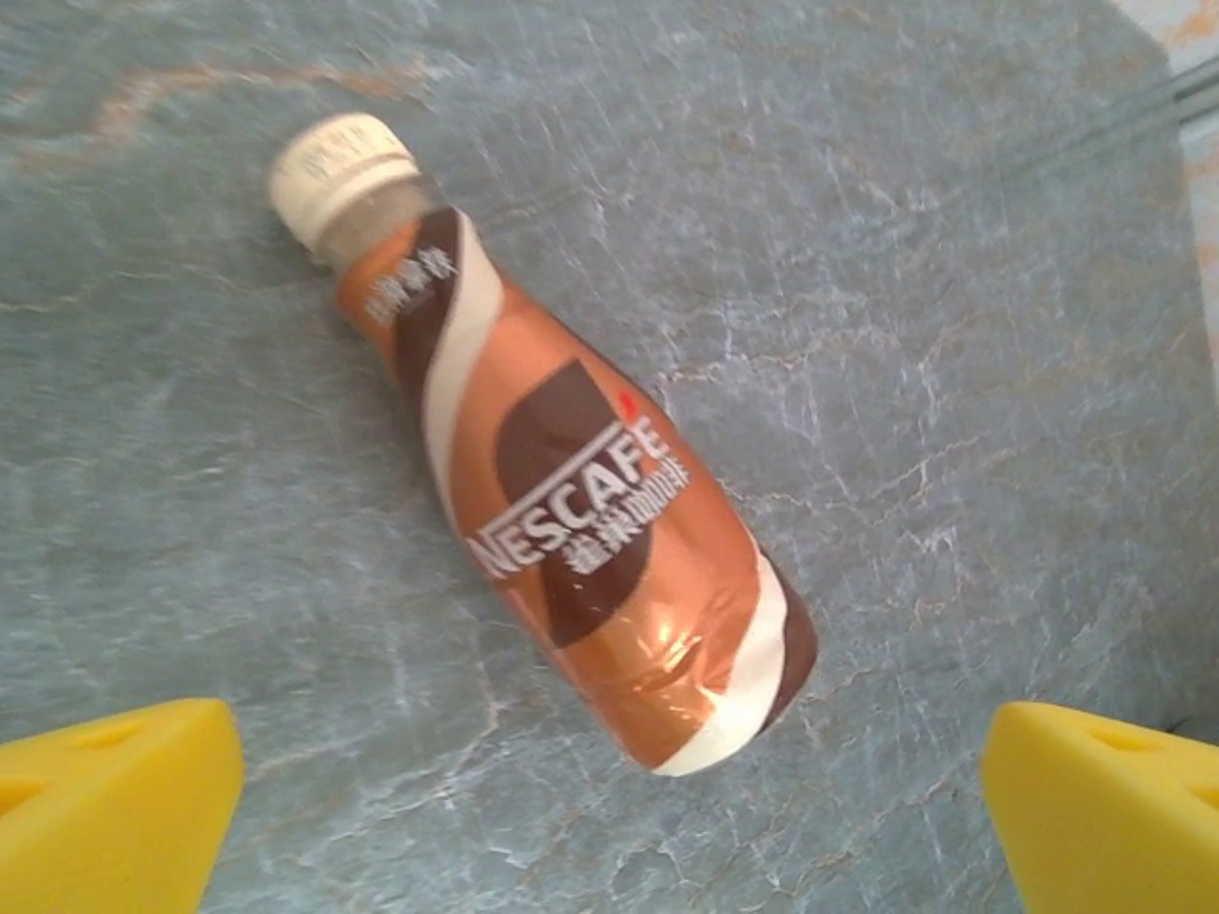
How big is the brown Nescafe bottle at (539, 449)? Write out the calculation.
Physical size ~ 16.2 cm
Edges: (294, 140), (761, 730)
Apparent size = sqrt((761 - 294)**2 + (730 - 140)**2) = 752 px
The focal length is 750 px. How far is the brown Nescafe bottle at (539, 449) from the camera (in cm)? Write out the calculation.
Distance = focal length * physical size / apparent size = 750 * 16.2 / 752 = 16.2 cm
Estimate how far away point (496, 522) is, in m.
0.158
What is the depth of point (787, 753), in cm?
25.0
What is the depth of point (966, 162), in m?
0.370
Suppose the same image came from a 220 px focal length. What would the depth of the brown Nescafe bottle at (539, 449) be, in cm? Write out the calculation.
Distance = focal length * physical size / apparent size = 220 * 16.2 / 752 = 4.7 cm
